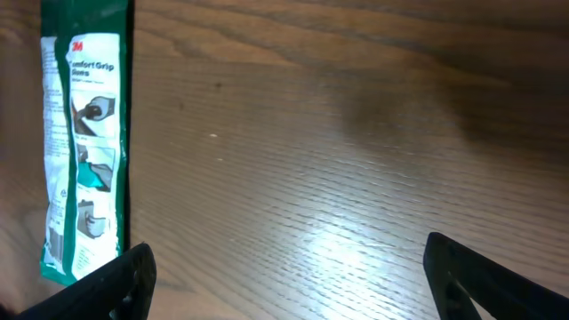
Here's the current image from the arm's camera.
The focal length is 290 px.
What is the distance between the camera and the point at x=172, y=186?
It's roughly 23 centimeters from the lens.
In this photo, does the point at x=208, y=159 lie less than 10 centimeters from the point the shot was taken from?
no
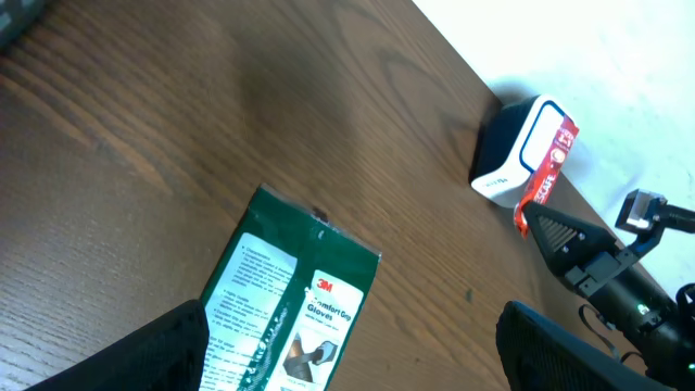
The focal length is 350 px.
What is the distance between the camera and the point at x=127, y=274?
It's roughly 24 centimeters from the lens.
In this photo, does the point at x=175, y=21 lie less than 50 centimeters from the point the shot was taken from?
yes
